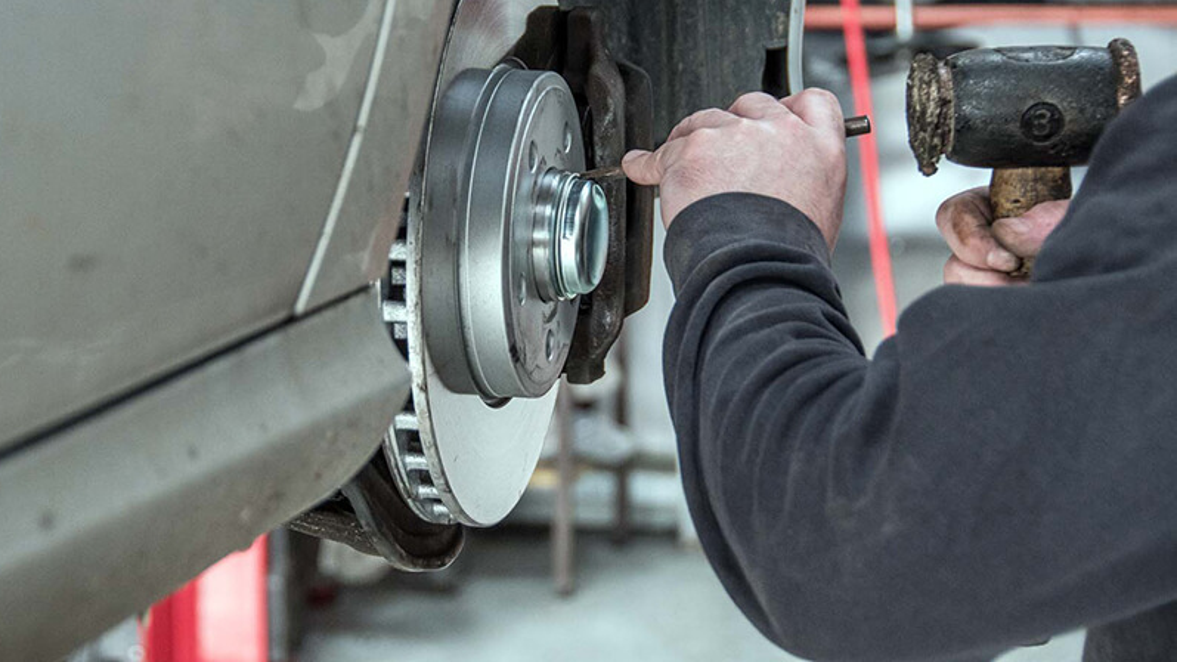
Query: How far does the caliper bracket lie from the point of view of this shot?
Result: Around 1129 millimetres
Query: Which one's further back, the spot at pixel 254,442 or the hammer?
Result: The hammer
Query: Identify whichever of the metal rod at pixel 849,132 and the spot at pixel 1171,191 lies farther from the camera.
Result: The metal rod at pixel 849,132
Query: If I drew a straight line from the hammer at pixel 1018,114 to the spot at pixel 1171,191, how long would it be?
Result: Around 211 millimetres
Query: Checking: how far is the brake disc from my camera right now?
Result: Around 1025 millimetres
